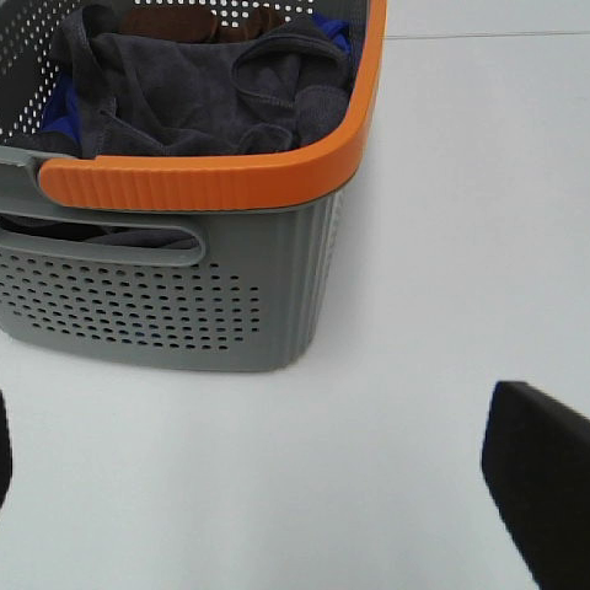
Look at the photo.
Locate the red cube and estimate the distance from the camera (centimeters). There isn't a red cube in this view.
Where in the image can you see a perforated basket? [164, 307]
